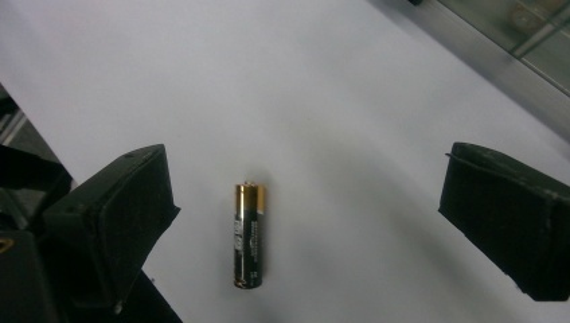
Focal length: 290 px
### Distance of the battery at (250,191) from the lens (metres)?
Roughly 0.139 metres.

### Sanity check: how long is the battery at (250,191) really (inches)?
Roughly 1.9 inches.

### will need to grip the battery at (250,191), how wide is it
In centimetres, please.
Roughly 1.3 centimetres.

